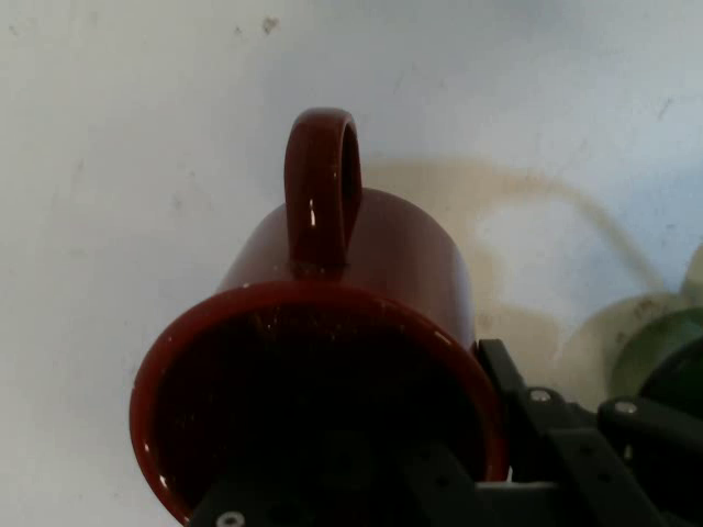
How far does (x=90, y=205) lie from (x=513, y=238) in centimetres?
22.7

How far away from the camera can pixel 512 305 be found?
0.32 meters

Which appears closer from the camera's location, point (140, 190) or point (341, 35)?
point (341, 35)

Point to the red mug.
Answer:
(330,329)

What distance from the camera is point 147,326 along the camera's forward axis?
367 mm

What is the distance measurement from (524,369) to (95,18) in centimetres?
28.7

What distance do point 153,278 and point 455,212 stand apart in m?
0.17

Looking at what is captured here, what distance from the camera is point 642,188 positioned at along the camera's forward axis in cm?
30.4

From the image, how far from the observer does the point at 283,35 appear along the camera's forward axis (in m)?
0.33

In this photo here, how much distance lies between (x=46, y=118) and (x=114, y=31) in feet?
0.20

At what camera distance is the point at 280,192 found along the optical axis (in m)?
0.34

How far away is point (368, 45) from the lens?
326mm

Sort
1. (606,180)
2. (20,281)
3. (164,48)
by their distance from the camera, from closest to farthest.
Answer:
(606,180) → (164,48) → (20,281)

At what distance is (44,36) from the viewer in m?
0.36

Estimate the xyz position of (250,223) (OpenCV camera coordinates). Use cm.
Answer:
(-5.3, -2.1, 34.8)

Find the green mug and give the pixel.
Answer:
[670,362]

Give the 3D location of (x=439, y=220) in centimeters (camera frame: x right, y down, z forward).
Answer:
(4.3, -2.1, 32.6)

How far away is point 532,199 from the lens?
31.5cm

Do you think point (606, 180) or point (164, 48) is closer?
point (606, 180)
